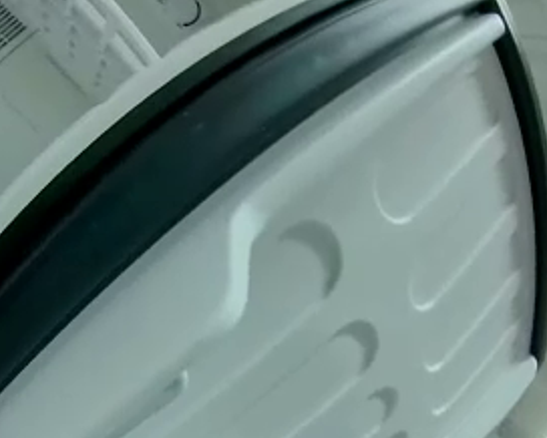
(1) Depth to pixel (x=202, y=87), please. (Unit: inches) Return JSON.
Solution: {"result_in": 4.3}
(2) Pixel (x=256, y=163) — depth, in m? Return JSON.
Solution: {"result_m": 0.115}
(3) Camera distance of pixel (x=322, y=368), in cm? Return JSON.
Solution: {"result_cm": 14.7}
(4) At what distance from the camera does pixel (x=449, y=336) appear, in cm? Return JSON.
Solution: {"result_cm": 20.5}
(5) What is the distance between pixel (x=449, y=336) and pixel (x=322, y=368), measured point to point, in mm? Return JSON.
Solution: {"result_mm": 115}
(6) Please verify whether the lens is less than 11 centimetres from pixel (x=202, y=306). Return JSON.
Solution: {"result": true}
